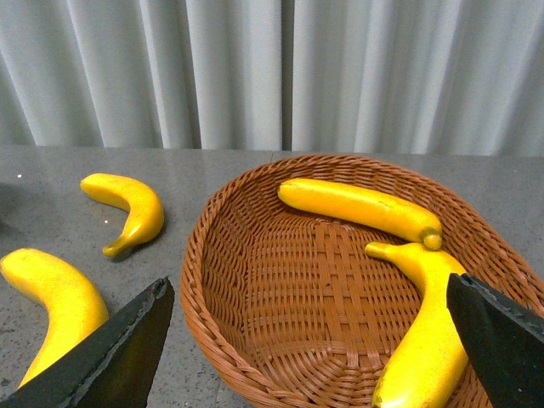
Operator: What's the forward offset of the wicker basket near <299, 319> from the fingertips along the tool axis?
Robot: About 116mm
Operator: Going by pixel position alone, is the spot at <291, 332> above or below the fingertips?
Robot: Below
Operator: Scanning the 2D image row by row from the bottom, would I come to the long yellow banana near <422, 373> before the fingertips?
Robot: Yes
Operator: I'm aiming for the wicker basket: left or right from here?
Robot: Right
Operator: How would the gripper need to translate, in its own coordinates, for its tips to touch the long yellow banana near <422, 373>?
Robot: 75mm to the right; 104mm down; 40mm forward
